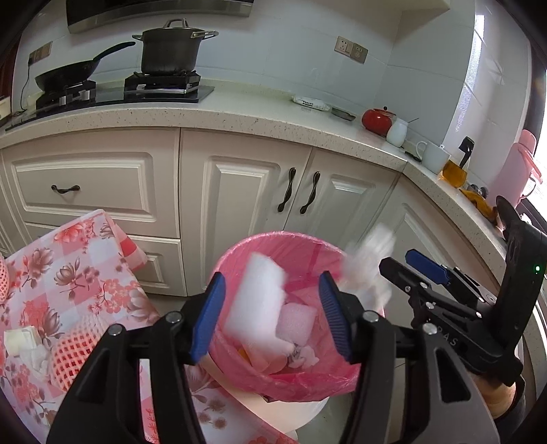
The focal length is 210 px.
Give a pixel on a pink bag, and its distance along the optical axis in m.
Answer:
(236,253), 0.280 m

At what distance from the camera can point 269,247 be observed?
1.078ft

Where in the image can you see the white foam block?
(256, 304)

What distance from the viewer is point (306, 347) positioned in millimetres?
343

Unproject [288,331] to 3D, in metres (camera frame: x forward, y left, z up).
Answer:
(0.352, -0.029, -0.197)

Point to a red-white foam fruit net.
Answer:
(74, 352)

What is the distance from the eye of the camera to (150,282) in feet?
2.195

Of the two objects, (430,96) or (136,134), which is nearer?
(136,134)

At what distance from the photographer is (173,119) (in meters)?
0.327

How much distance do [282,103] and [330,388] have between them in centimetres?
77.5

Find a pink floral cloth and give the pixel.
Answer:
(68, 273)

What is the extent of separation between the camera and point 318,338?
1.163ft

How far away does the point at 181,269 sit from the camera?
2.119ft

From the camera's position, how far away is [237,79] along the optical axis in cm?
75.9

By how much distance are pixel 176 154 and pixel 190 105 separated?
11.2cm

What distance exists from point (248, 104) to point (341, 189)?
1.076ft

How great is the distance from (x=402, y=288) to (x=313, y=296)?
25.3 centimetres

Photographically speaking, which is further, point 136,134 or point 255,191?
point 255,191

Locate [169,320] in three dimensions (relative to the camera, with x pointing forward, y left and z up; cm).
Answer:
(7.4, 4.3, -4.0)

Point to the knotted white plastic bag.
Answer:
[366,266]

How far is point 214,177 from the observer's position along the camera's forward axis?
46.2cm

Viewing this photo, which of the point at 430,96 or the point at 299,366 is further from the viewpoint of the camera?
the point at 430,96

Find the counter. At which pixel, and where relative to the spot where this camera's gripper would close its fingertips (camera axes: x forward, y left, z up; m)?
[205,116], offset (0.208, 0.123, 0.234)
